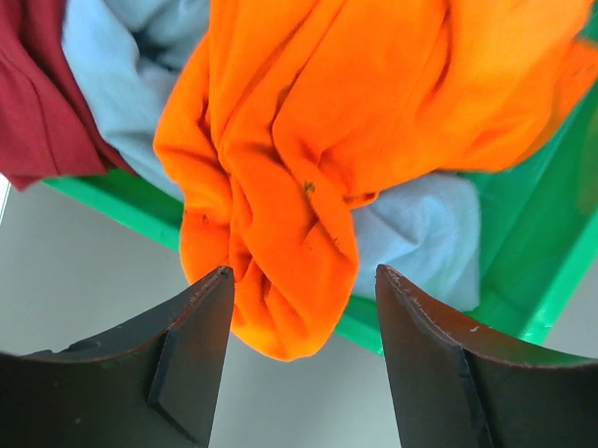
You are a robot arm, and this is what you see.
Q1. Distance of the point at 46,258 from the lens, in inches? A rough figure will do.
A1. ~11in

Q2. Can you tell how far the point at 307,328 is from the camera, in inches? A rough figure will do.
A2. ~7in

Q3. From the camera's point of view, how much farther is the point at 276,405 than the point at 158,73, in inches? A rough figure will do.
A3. ~4in

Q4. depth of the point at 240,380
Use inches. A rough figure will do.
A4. ~10in

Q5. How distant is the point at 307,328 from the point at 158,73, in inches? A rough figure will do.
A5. ~5in

